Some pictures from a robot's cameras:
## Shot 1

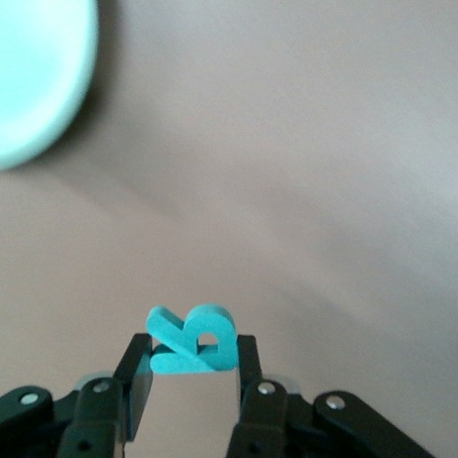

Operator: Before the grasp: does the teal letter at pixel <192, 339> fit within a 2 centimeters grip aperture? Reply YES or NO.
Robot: NO.
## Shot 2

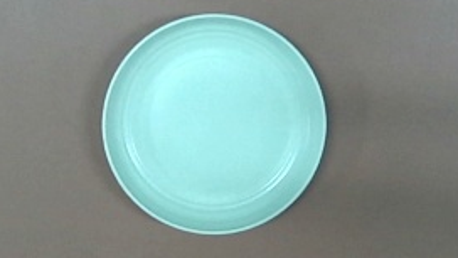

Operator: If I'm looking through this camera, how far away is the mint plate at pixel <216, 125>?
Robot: 61 centimeters.
